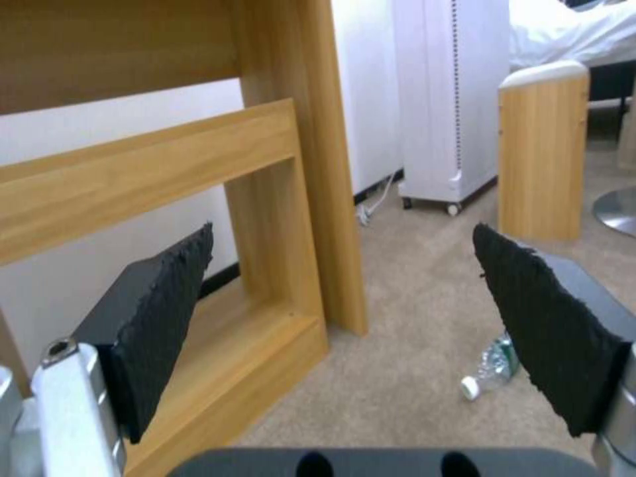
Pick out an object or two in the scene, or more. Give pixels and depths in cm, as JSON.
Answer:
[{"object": "bottle", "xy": [494, 366], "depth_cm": 61.6}]

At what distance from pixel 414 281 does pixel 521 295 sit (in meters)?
0.955

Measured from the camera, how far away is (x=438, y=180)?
1378mm

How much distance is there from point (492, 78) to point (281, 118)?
46.23 inches

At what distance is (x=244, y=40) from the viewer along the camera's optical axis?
856mm

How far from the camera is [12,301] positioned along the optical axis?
858 mm

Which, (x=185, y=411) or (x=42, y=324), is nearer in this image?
(x=185, y=411)

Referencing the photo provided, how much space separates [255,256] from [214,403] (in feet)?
1.219

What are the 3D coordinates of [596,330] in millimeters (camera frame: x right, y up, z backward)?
(65, -16, -73)

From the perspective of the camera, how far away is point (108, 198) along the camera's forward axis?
0.470m

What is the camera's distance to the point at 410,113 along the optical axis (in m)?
1.391

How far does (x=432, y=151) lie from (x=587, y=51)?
128.8 centimetres

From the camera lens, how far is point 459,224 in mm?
1296

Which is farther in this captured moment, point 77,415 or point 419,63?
point 419,63

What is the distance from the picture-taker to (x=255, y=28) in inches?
32.04

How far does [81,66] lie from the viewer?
64.1cm

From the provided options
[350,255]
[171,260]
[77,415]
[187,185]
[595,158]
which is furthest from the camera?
[595,158]

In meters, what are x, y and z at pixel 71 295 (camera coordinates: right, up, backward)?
(-0.738, -0.132, -0.948)
